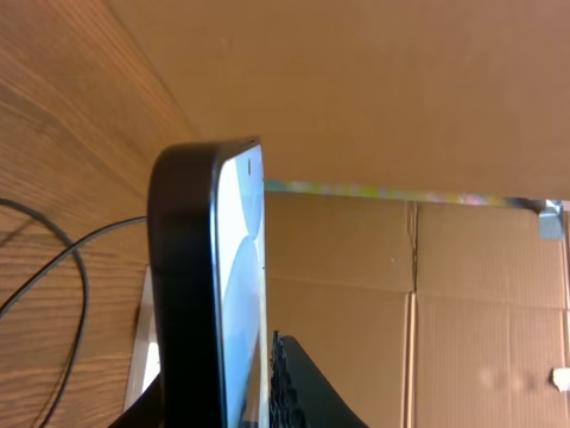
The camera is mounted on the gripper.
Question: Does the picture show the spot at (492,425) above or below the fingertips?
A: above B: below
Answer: B

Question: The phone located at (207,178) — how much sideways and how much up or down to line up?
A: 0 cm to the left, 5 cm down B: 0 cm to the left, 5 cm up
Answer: B

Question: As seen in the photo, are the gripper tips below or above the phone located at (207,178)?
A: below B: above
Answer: A

